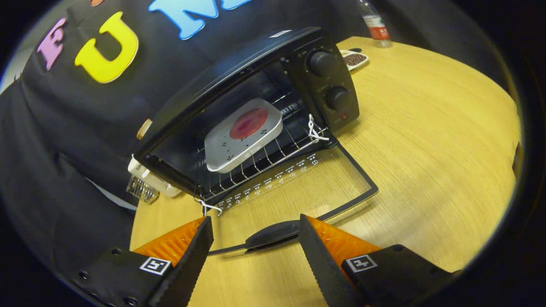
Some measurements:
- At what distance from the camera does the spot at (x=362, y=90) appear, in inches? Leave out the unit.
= 13.0
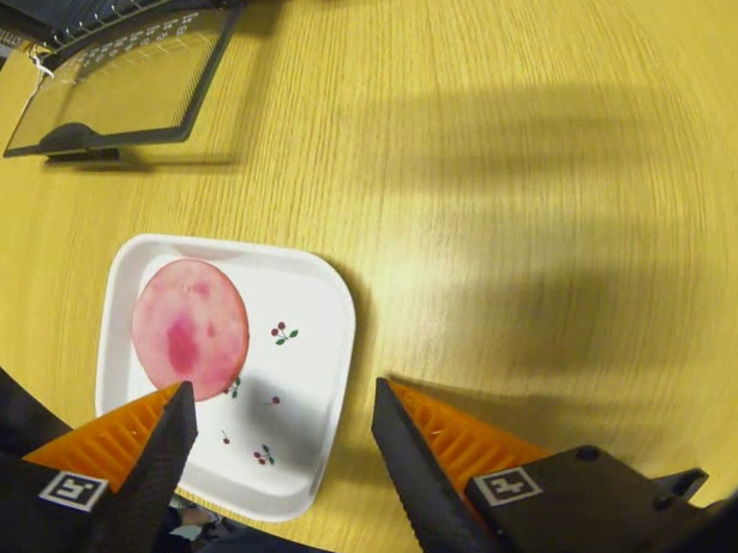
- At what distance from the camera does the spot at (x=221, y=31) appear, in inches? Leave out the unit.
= 6.4
